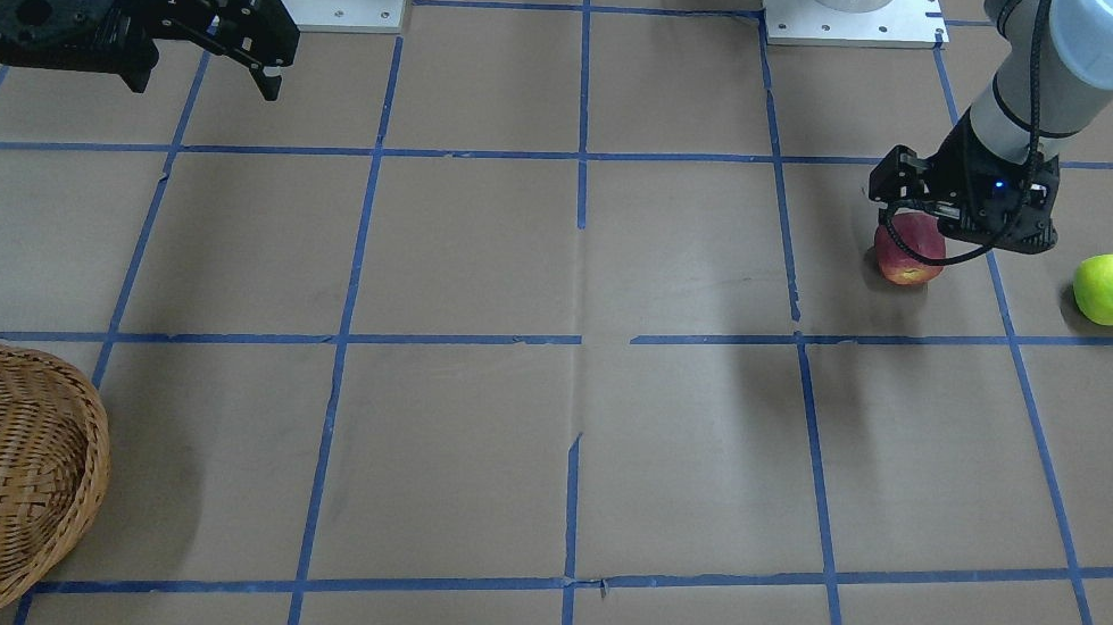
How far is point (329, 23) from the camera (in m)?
1.047
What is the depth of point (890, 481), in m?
0.798
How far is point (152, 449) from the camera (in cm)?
77.5
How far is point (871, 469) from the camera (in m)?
0.799
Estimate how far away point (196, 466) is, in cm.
77.1
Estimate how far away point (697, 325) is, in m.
0.865
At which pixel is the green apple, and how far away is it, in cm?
(1110, 289), 84.0 cm
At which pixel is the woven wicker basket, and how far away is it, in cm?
(11, 448), 75.2 cm
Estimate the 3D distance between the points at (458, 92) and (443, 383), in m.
0.382
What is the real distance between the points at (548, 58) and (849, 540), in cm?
67.2
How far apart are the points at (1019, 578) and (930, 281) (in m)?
0.311
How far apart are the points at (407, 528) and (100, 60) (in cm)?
51.1
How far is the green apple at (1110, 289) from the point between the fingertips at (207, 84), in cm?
86.9
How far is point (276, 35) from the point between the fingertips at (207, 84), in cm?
10.0
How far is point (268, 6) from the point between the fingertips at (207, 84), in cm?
10.9
